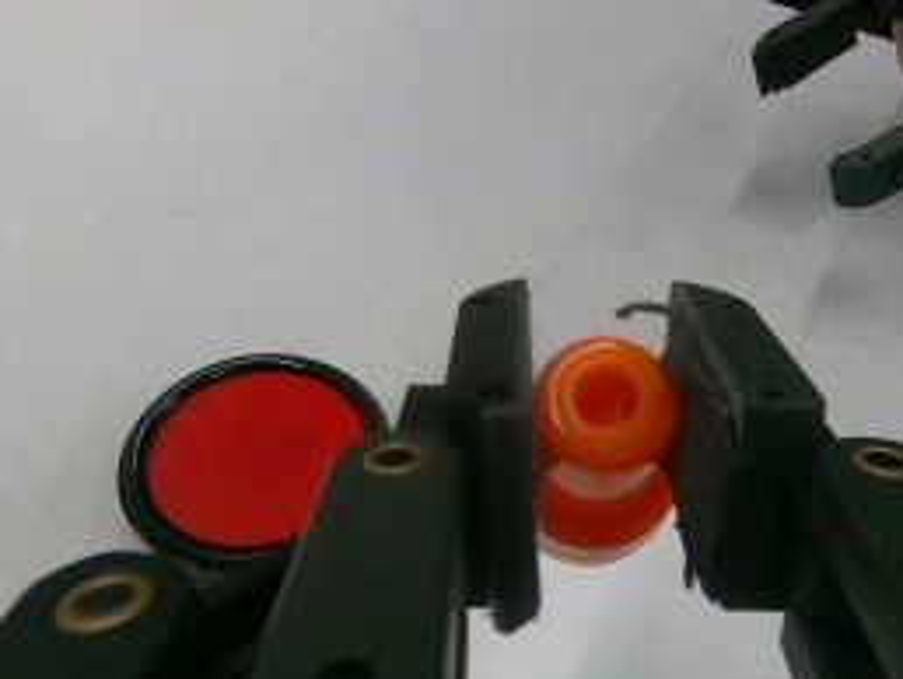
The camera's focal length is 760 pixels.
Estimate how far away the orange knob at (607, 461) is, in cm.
10.9
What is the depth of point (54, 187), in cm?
26.6
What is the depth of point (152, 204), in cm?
26.8
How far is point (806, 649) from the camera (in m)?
0.080
